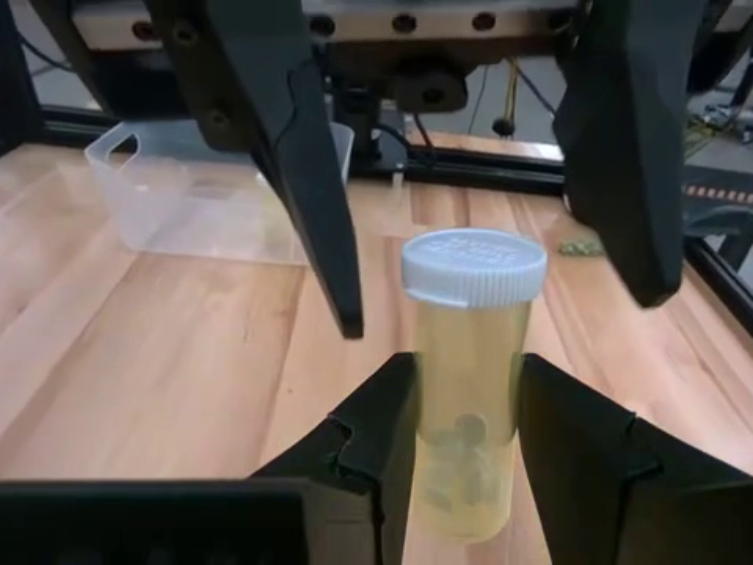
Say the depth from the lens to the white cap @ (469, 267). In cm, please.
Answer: It's roughly 8.7 centimetres from the lens.
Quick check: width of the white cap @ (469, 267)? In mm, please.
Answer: Roughly 26 millimetres.
